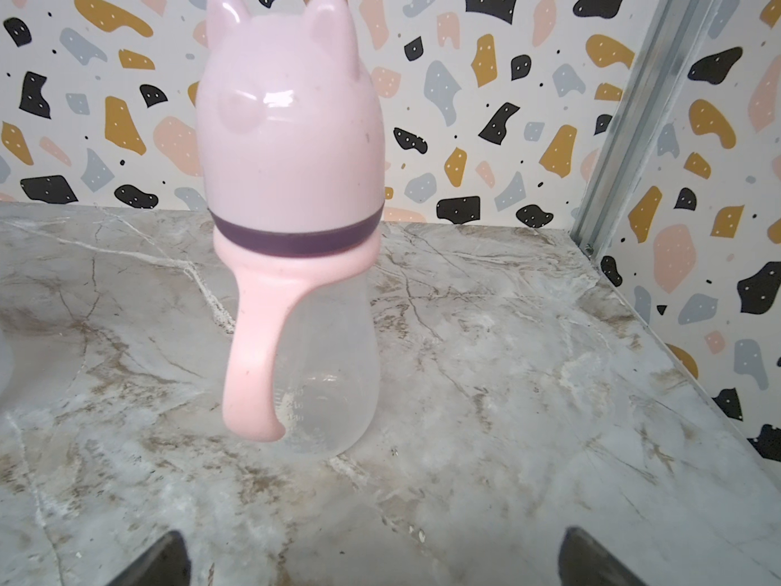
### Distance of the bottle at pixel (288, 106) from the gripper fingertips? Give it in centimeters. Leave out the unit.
11.7

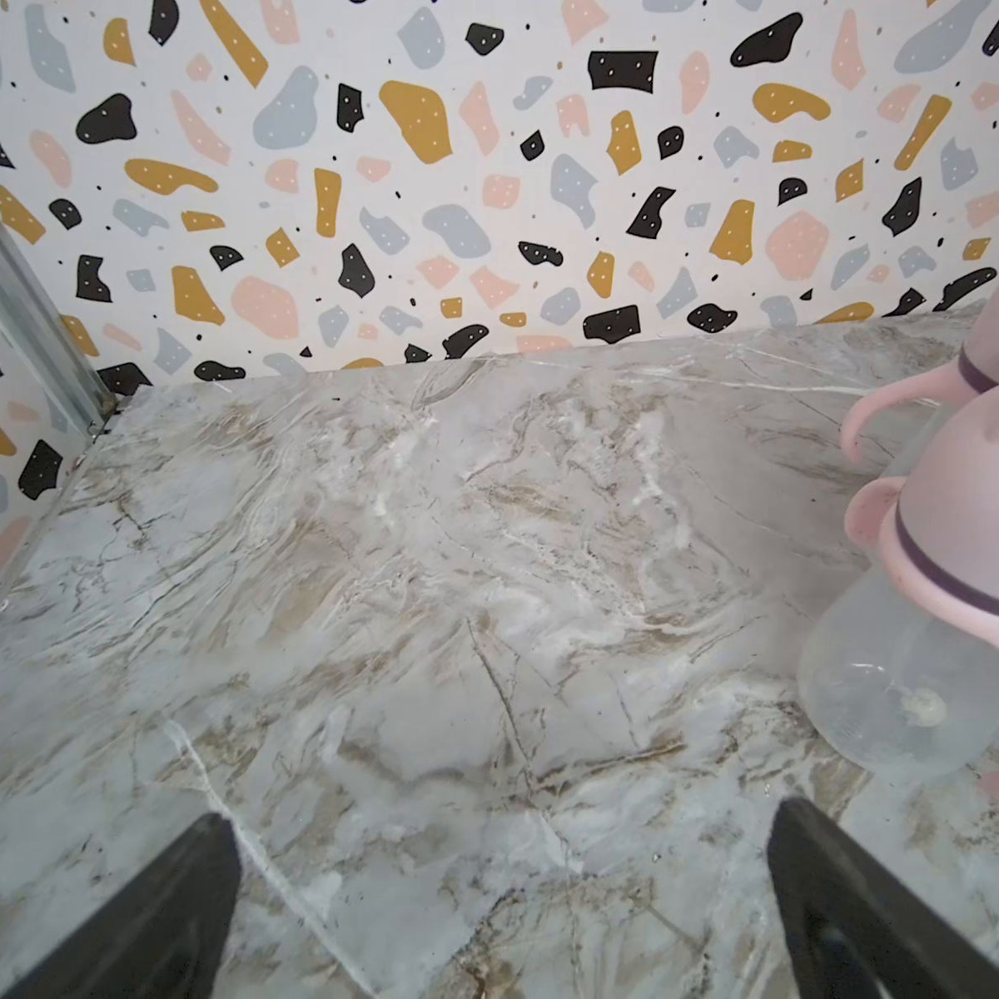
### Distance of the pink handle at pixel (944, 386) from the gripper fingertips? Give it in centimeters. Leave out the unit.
30.7

